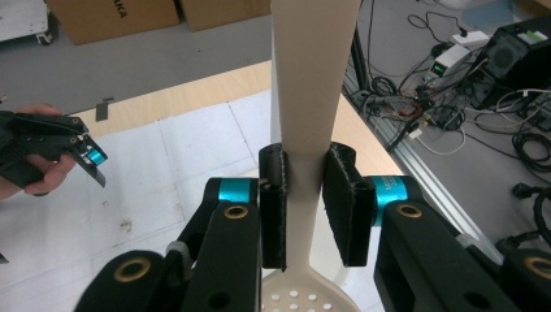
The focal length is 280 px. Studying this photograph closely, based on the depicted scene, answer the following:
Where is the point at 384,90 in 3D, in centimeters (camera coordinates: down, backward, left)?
(-33.8, -146.2, -56.4)

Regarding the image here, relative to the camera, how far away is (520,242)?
3.398 feet

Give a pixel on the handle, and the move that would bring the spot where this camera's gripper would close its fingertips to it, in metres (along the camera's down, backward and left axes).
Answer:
(312,78), offset (-0.027, 0.037, -0.001)

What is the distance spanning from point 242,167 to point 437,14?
2089 mm

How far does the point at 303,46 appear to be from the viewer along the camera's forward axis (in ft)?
0.227

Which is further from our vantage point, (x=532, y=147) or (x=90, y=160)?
(x=532, y=147)

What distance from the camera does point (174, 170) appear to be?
443 millimetres

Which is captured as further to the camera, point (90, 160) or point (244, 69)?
point (244, 69)

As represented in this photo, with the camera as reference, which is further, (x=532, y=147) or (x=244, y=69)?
(x=532, y=147)

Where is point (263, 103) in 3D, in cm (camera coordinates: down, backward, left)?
(-9.6, -52.4, 2.2)

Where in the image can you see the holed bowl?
(306, 295)

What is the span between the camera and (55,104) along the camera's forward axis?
1379 millimetres

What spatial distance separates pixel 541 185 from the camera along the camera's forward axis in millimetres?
1192

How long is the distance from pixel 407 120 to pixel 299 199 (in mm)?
1413

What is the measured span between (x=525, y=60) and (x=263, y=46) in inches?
48.45

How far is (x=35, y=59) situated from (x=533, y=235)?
8.160 ft

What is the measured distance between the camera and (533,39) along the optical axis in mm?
1135

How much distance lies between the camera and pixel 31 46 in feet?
5.323

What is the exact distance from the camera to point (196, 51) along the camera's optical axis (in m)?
1.614
